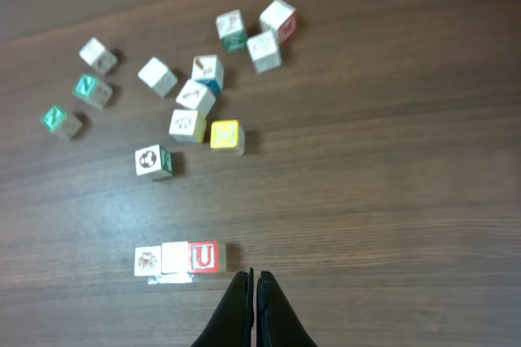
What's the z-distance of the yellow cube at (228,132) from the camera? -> 0.342 m
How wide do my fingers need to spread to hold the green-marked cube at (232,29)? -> 0.032 m
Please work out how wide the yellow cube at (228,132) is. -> 0.035 m
